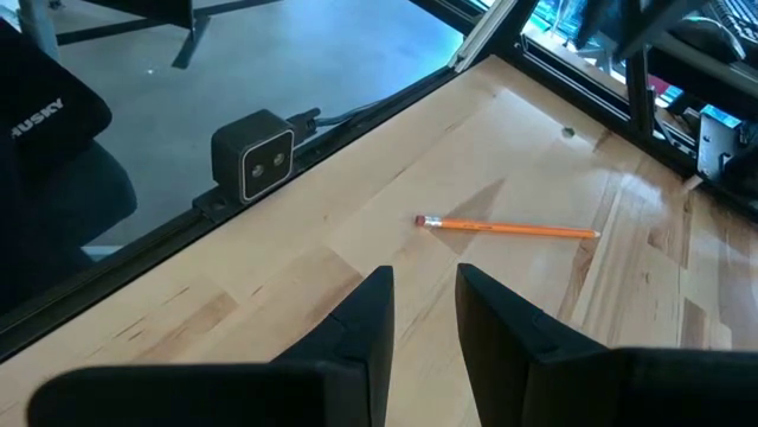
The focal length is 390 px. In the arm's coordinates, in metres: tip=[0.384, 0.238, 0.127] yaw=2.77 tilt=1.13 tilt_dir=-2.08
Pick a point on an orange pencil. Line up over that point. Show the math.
Orange pencil: pixel (424, 221)
Going straight down, the gripper lands at: (336, 416)
Gap right in the picture: about 0.056 m
Gap up in the picture: about 0.144 m
Picture right, in the arm's axes = (cos(yaw), sin(yaw)) = (cos(2.77), sin(2.77)) = (-0.932, 0.363)
Picture up, in the arm's axes = (-sin(yaw), cos(yaw)) = (-0.363, -0.932)
Move = gap right * picture right + gap up * picture up = 0.056 * (-0.932, 0.363) + 0.144 * (-0.363, -0.932) = (-0.104, -0.114) m
Target = tip + move = (0.384, 0.238) + (-0.104, -0.114) = (0.280, 0.124) m
Length of the move = sqrt((-0.104)^2 + (-0.114)^2) = 0.154 m
Lined up already (within 0.02 m)? 0.154 >= 0.02, so no
